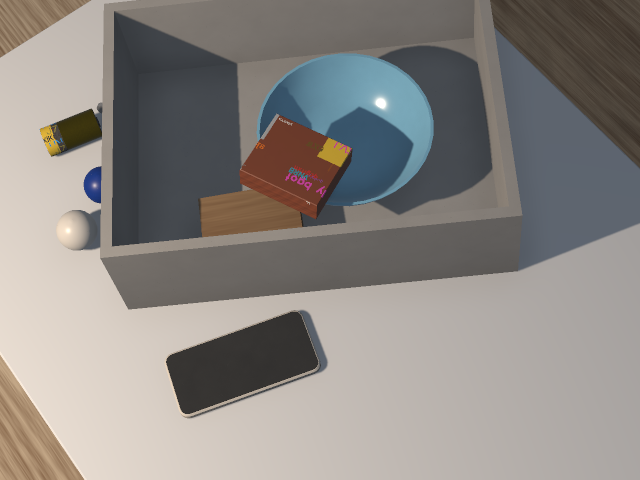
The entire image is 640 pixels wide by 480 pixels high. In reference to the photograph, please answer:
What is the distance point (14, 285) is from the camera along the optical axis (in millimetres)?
1401

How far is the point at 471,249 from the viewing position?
1.30 m

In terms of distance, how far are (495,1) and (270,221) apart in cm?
69.9

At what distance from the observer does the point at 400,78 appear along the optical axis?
139.4 cm

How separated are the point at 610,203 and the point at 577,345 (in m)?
0.16

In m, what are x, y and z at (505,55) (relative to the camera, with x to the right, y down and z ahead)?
(0.204, -0.203, 1.472)

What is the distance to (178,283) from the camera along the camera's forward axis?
1328 mm

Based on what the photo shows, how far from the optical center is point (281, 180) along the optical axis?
130.6 cm

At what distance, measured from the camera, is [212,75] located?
1494 millimetres

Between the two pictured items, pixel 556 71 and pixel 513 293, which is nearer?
pixel 513 293

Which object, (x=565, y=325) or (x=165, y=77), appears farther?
(x=165, y=77)

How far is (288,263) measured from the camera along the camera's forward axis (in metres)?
1.30

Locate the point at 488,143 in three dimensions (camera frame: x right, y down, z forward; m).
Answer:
(0.179, -0.102, 1.420)

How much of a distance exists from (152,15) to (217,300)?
31.0 centimetres

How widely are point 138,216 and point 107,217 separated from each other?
0.13 meters

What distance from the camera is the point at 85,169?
145.7 cm

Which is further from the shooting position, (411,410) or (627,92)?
(627,92)

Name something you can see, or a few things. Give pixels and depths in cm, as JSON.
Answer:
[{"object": "ball", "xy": [76, 230], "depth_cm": 137.8}, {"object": "bowl", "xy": [358, 119], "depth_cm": 142.1}]
